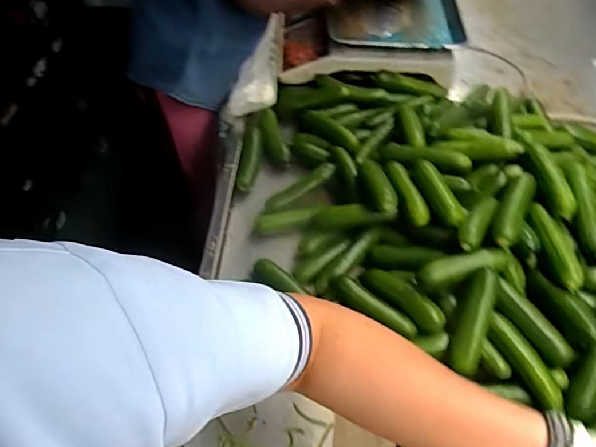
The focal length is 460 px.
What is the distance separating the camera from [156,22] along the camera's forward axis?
0.819 m

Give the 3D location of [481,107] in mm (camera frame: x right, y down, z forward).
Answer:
(305, -193, 750)

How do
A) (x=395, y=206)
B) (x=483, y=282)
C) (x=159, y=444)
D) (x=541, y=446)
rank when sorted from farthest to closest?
(x=395, y=206) > (x=483, y=282) > (x=541, y=446) > (x=159, y=444)

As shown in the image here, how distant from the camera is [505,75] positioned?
0.900 metres

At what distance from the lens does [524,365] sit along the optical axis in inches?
19.14

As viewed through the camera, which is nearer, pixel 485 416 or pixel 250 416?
pixel 485 416

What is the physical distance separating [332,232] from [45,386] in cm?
47.9

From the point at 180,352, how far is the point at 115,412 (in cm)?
4.1

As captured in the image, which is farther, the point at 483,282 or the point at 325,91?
the point at 325,91

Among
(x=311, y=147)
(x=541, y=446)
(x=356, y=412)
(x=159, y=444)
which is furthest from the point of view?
(x=311, y=147)

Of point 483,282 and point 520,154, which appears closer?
point 483,282

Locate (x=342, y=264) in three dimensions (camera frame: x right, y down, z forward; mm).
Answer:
(59, 54, 604)

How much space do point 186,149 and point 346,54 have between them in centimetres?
36.4

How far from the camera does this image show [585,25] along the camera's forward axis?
3.461 feet

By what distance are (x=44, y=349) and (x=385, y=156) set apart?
1.843 ft

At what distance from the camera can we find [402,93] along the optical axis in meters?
0.808

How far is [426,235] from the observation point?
61.4cm

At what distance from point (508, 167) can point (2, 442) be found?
2.009 feet

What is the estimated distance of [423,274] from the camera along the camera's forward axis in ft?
1.741

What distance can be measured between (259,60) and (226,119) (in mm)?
121

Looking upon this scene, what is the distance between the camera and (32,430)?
6.98 inches

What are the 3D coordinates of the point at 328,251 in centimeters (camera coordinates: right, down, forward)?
(4.2, 3.8, 62.0)

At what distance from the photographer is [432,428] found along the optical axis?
31.9 centimetres
